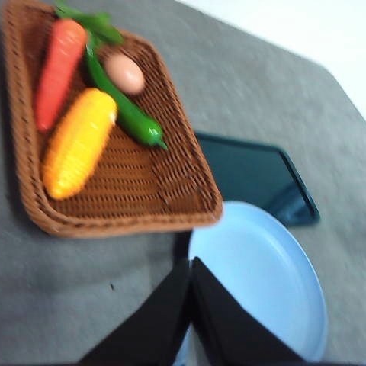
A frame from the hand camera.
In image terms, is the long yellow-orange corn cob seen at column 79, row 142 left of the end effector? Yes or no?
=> yes
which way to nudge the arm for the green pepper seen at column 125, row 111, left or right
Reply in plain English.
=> Left.
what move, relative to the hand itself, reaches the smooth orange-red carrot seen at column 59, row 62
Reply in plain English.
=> 13.9 cm to the left, 6.2 cm up and 28.3 cm forward, gripper frame.
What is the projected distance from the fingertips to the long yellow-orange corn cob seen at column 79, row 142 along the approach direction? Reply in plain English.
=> Roughly 20.9 cm ahead of the tips.
